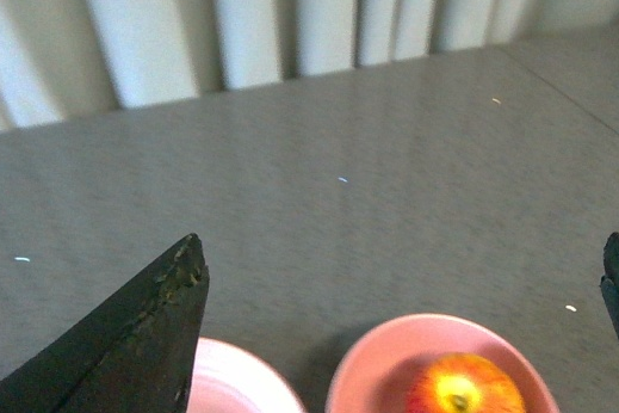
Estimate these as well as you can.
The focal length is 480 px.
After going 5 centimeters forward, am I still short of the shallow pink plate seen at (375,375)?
Yes
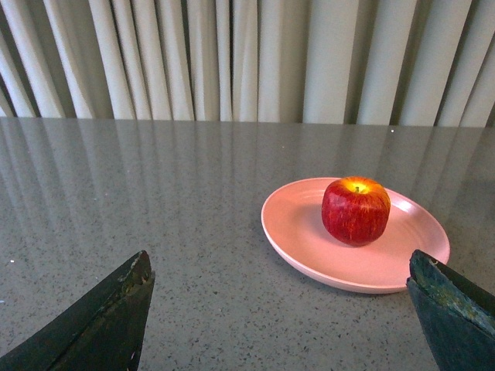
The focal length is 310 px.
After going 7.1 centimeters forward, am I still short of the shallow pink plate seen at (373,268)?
Yes
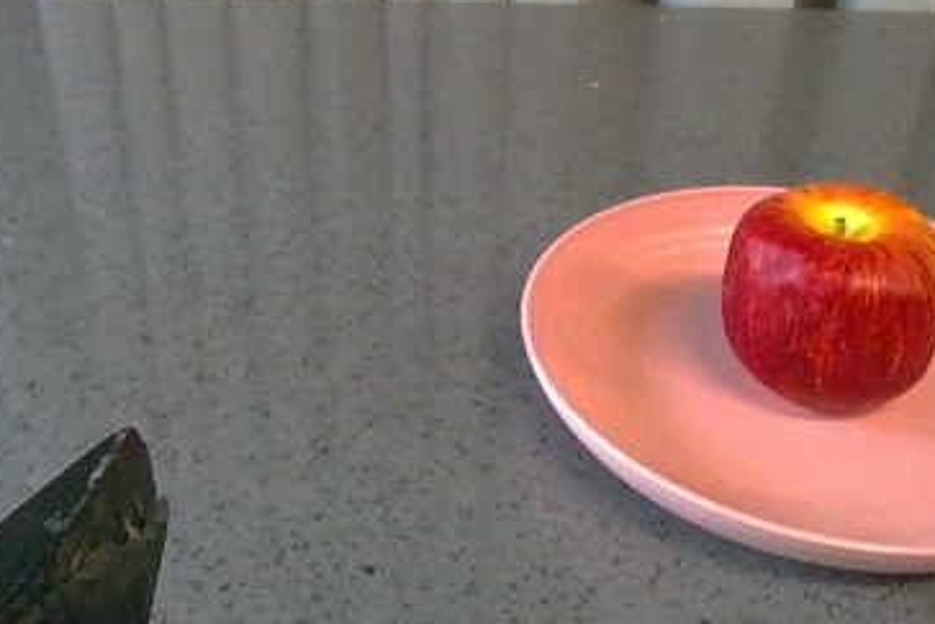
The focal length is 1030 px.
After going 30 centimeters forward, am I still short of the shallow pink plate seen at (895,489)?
No
